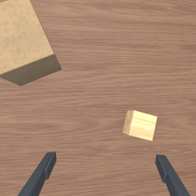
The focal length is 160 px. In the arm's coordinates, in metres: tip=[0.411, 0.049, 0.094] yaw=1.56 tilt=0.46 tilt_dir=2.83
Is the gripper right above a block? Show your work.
Block: at (140, 125)
Going straight down, the gripper lands at: (94, 134)
Error right in the image ≈ 0.065 m
Error up in the image ≈ 0.019 m
Image right, in the arm's axes = (cos(yaw), sin(yaw)) = (cos(1.56), sin(1.56)) = (0.011, 1.000)
Image up, in the arm's axes = (-sin(yaw), cos(yaw)) = (-1.000, 0.011)
Move = error right * image right + error up * image up = 0.065 * (0.011, 1.000) + 0.019 * (-1.000, 0.011) = (-0.018, 0.065) m
Goal = tip + move = (0.411, 0.049) + (-0.018, 0.065) = (0.393, 0.114) m
Length of the move = sqrt((-0.018)^2 + 0.065^2) = 0.067 m
Lined up (within 0.02 m)? 0.067 >= 0.02, so no
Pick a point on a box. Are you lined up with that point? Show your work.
Box: at (16, 41)
Going straight down, the gripper lands at: (94, 134)
Error right in the image ≈ -0.100 m
Error up in the image ≈ 0.116 m
Image right, in the arm's axes = (cos(yaw), sin(yaw)) = (cos(1.56), sin(1.56)) = (0.011, 1.000)
Image up, in the arm's axes = (-sin(yaw), cos(yaw)) = (-1.000, 0.011)
Move = error right * image right + error up * image up = -0.100 * (0.011, 1.000) + 0.116 * (-1.000, 0.011) = (-0.117, -0.099) m
Goal = tip + move = (0.411, 0.049) + (-0.117, -0.099) = (0.294, -0.050) m
Length of the move = sqrt((-0.117)^2 + (-0.099)^2) = 0.153 m
Lined up (within 0.02 m)? 0.153 >= 0.02, so no
